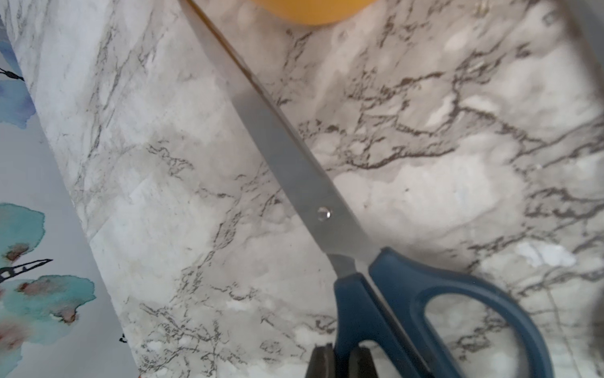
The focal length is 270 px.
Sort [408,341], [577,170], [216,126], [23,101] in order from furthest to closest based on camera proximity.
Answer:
[23,101] → [216,126] → [408,341] → [577,170]

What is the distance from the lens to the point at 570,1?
0.215 ft

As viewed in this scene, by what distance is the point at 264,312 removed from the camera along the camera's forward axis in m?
0.14

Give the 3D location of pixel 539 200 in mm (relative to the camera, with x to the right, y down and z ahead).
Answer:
(70, 3, 71)

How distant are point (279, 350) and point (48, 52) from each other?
266mm

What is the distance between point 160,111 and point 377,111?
12.9cm

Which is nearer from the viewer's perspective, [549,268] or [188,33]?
[549,268]

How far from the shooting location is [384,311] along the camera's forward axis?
0.09m

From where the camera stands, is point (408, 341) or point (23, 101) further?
point (23, 101)

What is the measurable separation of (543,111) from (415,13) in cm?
4.9

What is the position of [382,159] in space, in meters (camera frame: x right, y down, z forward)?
(0.030, -0.010, 0.097)

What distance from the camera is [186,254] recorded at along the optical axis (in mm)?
167

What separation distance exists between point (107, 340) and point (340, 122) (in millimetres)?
301

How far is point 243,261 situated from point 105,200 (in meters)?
0.13

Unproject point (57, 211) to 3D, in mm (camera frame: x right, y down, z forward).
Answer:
(-236, 22, 300)

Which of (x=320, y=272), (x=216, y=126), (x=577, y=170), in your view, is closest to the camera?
(x=577, y=170)

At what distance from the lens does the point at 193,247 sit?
0.16 metres

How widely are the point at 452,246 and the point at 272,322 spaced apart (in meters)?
0.09

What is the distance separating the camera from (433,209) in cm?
8.8

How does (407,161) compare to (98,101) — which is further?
(98,101)

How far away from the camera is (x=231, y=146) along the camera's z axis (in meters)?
0.14

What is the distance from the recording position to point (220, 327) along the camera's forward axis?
157 mm

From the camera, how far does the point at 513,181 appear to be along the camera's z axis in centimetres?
7.5
